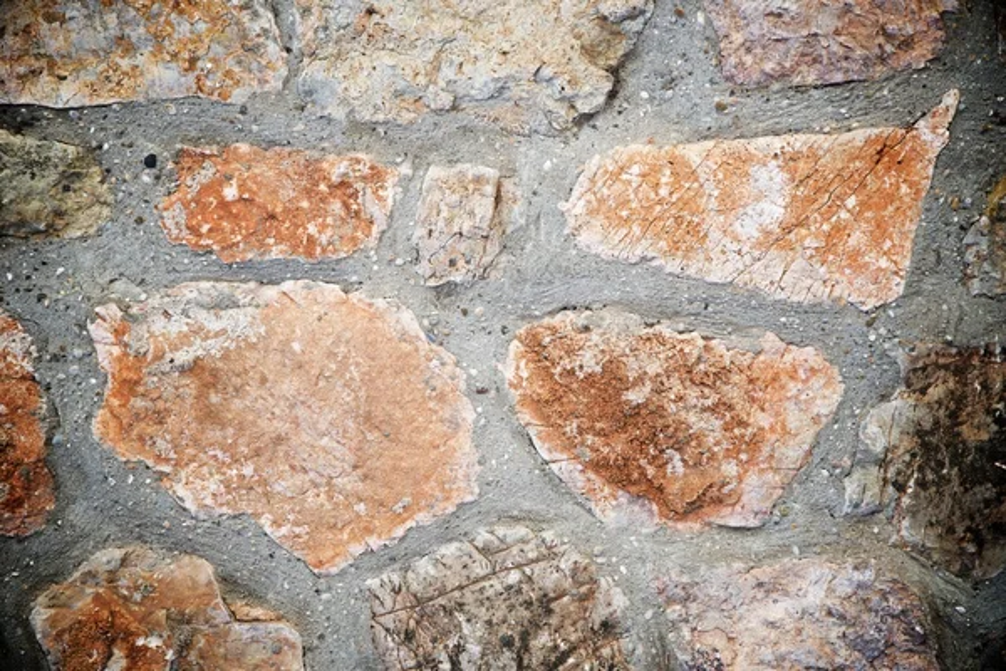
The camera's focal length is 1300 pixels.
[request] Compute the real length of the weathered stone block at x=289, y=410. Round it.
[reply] My estimate is 32 centimetres.
